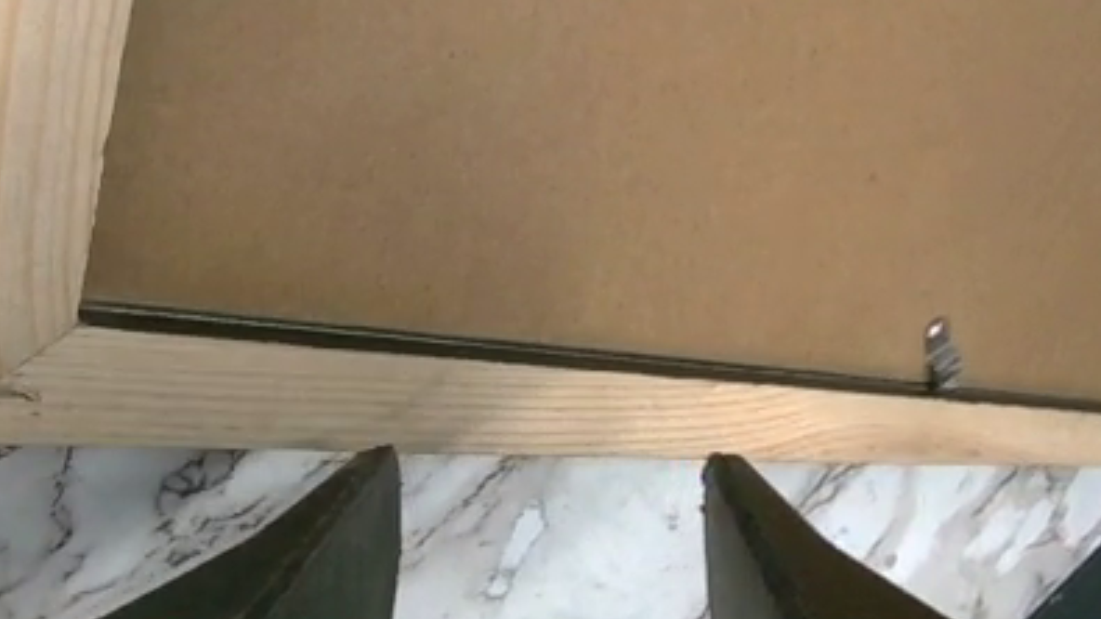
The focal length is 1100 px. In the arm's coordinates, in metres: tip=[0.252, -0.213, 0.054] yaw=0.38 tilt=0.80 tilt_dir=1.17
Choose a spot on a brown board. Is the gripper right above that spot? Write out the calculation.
Brown board: pixel (753, 12)
Going straight down, the gripper lands at: (451, 412)
Gap right in the image: about 0.068 m
Gap up in the image: about 0.057 m
Image right, in the arm's axes = (cos(yaw), sin(yaw)) = (cos(0.38), sin(0.38)) = (0.929, 0.371)
Image up, in the arm's axes = (-sin(yaw), cos(yaw)) = (-0.371, 0.929)
Move = gap right * image right + gap up * image up = 0.068 * (0.929, 0.371) + 0.057 * (-0.371, 0.929) = (0.042, 0.078) m
New position = tip + move = (0.252, -0.213) + (0.042, 0.078) = (0.294, -0.135) m
Length of the move = sqrt(0.042^2 + 0.078^2) = 0.089 m
Lined up (within 0.02 m)? 0.089 >= 0.02, so no
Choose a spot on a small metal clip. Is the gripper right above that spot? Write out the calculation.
Small metal clip: pixel (940, 352)
Going straight down, the gripper lands at: (451, 412)
Gap right in the image: about 0.135 m
Gap up in the image: about -0.023 m, ignoring height (the point only appears above the landing spot because of the viewpoint)
Image right, in the arm's axes = (cos(yaw), sin(yaw)) = (cos(0.38), sin(0.38)) = (0.929, 0.371)
Image up, in the arm's axes = (-sin(yaw), cos(yaw)) = (-0.371, 0.929)
Move = gap right * image right + gap up * image up = 0.135 * (0.929, 0.371) + (-0.023) * (-0.371, 0.929) = (0.134, 0.029) m
New position = tip + move = (0.252, -0.213) + (0.134, 0.029) = (0.386, -0.184) m
Length of the move = sqrt(0.134^2 + 0.029^2) = 0.137 m
Lined up (within 0.02 m)? 0.137 >= 0.02, so no
